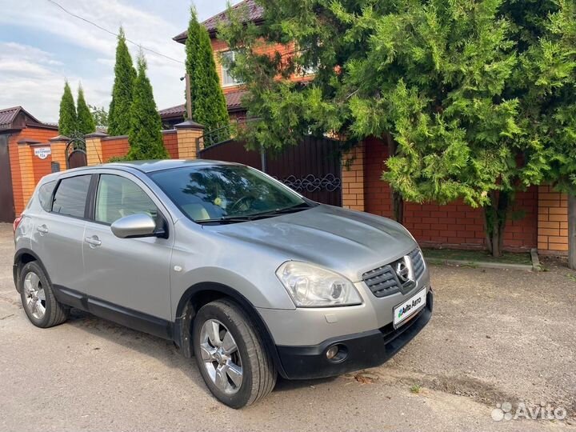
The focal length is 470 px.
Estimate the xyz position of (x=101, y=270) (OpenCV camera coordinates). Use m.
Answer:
(-1.53, 0.44, 3.86)

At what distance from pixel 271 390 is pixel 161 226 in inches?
54.4

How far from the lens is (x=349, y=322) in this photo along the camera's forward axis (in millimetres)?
2779

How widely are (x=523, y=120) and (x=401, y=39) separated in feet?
5.31

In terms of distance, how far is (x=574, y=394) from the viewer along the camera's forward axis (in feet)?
10.1

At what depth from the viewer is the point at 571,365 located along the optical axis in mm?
3469

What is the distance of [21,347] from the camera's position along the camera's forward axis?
4344mm

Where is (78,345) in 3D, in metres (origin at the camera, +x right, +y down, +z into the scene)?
(-1.92, 1.19, 4.33)

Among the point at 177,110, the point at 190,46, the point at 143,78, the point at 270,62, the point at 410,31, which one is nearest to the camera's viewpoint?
the point at 410,31

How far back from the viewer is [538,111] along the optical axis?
5.24 metres

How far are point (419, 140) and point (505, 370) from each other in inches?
104

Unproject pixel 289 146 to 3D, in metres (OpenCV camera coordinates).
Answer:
(0.02, -1.08, 7.29)

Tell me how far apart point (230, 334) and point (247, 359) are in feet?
0.66

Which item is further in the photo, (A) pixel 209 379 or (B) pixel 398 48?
(B) pixel 398 48

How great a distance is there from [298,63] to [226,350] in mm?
4634

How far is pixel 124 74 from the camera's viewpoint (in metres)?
15.5

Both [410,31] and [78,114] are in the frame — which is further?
[78,114]

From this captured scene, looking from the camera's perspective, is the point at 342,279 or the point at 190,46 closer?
the point at 342,279

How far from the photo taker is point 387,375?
11.3 ft

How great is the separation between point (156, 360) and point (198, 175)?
5.20 ft

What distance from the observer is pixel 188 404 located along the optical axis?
3.19 meters

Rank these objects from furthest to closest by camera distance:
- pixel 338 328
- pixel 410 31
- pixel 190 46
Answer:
pixel 190 46
pixel 410 31
pixel 338 328

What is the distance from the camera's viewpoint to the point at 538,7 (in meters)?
5.25
